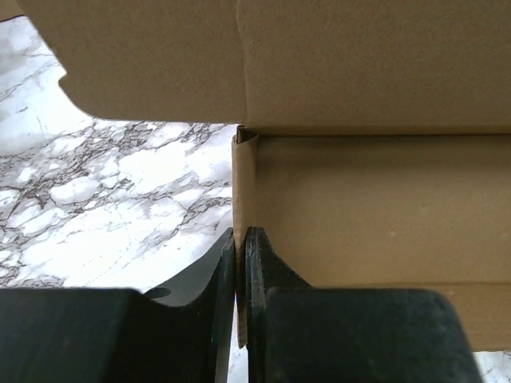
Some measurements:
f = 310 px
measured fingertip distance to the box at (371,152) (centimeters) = 9.1
